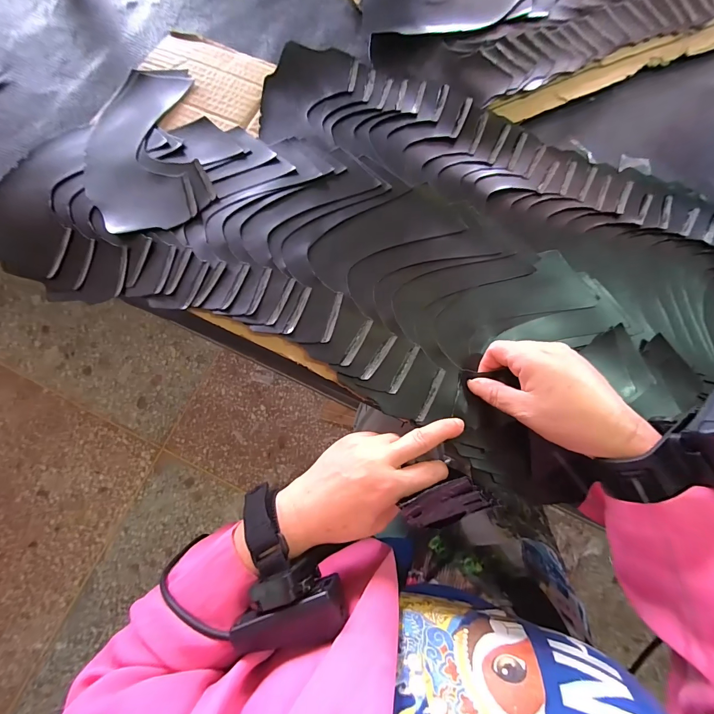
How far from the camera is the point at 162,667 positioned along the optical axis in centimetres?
22.8

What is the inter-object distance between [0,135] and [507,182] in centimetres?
50.4

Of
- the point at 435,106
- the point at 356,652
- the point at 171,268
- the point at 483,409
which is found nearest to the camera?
the point at 356,652

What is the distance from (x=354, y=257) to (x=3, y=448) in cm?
131.9

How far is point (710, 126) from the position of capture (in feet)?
1.222

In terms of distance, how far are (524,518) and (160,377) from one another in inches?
39.35

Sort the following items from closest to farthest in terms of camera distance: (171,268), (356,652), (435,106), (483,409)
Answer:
1. (356,652)
2. (483,409)
3. (171,268)
4. (435,106)

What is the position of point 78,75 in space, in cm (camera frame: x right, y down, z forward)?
(-30.3, -30.6, 38.1)

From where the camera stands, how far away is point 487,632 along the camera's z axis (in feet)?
0.728

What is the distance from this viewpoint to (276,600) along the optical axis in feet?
0.722

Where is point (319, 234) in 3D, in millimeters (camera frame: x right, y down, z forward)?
(-35, -113, 325)

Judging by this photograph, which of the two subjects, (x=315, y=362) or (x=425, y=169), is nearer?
(x=315, y=362)

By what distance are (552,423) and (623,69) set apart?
0.413 meters

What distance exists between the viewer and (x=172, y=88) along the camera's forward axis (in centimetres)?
36.8

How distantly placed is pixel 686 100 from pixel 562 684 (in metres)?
0.547

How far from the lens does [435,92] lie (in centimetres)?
37.1

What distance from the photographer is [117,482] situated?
980mm

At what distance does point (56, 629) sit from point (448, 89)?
1442 millimetres

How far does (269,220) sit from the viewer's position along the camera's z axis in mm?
329

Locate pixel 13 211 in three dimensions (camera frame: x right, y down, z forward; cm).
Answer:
(-32.1, -13.6, 32.7)

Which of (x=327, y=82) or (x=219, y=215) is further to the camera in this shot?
(x=327, y=82)

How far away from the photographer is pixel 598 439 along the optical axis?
0.709ft
